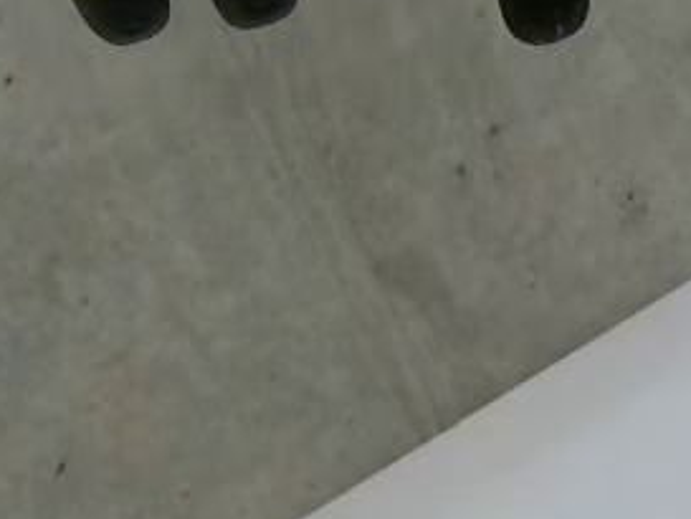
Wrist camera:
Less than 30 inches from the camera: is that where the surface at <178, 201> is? yes
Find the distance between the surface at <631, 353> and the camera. around 25 inches
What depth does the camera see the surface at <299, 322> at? around 26 inches
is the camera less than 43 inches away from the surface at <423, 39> yes
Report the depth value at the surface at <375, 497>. around 24 inches
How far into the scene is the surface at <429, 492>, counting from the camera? around 23 inches
